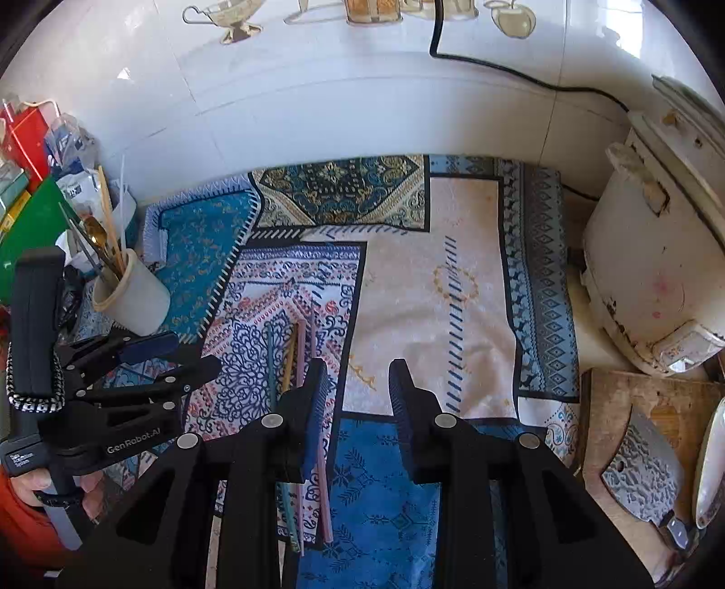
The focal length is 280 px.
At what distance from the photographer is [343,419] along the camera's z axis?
232mm

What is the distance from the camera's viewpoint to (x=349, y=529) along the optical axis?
7.06 inches

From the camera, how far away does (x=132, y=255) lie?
26.1cm

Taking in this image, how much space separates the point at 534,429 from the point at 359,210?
0.329m

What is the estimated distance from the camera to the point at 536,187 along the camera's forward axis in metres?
0.267

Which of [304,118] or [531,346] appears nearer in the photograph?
[531,346]

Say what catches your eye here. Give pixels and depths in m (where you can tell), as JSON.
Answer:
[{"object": "white rice cooker", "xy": [657, 272]}, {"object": "wooden board", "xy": [612, 408]}, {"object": "chopsticks", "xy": [290, 358], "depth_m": 0.265}, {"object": "green board", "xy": [27, 227]}, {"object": "cleaver", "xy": [644, 467]}]

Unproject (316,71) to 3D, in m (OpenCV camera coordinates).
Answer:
(-0.042, -0.246, 0.226)

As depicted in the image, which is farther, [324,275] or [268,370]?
[324,275]

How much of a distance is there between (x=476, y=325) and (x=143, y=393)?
27.6 centimetres

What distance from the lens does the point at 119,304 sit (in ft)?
0.800

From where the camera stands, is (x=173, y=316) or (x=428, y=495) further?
(x=173, y=316)

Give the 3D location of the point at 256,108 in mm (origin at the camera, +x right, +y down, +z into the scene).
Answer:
(-122, -236, 270)

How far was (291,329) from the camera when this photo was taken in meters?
0.284

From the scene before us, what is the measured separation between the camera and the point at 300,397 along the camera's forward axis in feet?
0.288

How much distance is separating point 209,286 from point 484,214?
0.364m

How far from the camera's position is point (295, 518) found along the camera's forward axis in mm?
189

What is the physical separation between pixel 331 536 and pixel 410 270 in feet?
0.906
